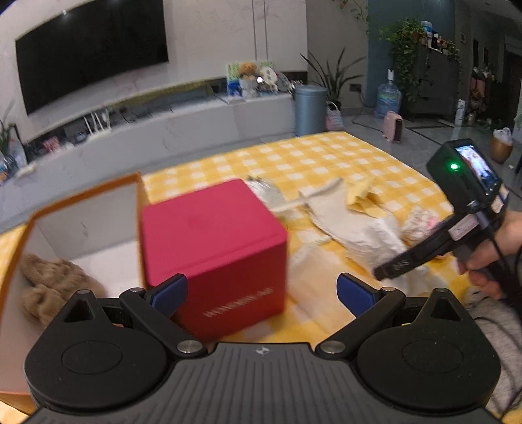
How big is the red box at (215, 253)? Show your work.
Real span ≈ 15.3 cm
Opposite edges: (196, 191), (240, 329)
Span in the image = √((240 − 196)² + (329 − 191)²) = 145 px
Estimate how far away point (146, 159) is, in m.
1.53
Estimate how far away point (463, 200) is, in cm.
13.9
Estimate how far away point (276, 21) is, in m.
1.48
